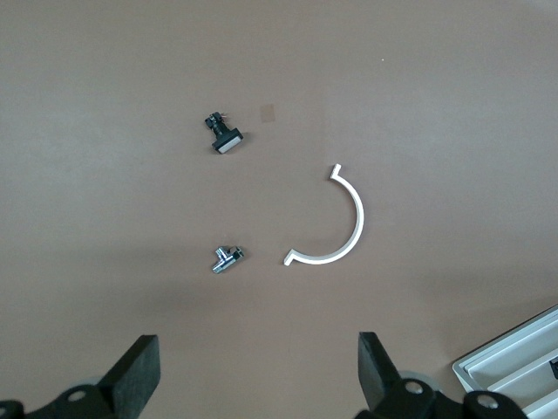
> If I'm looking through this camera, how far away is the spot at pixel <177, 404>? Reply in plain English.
The camera is 63.1 cm from the spot at pixel <177, 404>.
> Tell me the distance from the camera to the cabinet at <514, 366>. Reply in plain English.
Somewhere near 58.1 cm.
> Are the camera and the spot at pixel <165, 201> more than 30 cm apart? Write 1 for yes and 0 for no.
1
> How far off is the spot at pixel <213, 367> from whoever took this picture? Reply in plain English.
It's roughly 62.4 cm from the lens.
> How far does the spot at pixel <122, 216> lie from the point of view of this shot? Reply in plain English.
It's 59.8 cm away.
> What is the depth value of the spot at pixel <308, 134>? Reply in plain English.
The spot at pixel <308, 134> sits about 58.2 cm away.
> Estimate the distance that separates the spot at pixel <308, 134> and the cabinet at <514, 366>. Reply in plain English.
Looks like 53.7 cm.
